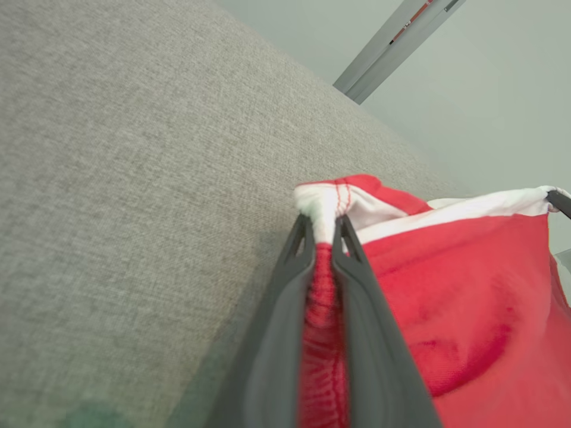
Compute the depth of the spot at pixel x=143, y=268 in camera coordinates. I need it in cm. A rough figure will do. 9
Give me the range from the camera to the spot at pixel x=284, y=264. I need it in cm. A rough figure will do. 8
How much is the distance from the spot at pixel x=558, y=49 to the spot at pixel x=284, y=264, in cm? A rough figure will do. 69
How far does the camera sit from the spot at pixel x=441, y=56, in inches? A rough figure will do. 19
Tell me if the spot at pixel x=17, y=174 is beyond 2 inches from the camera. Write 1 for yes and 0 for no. 1
